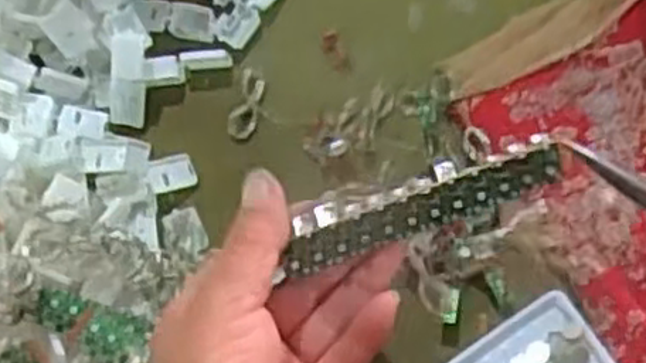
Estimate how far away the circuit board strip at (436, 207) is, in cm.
38.2
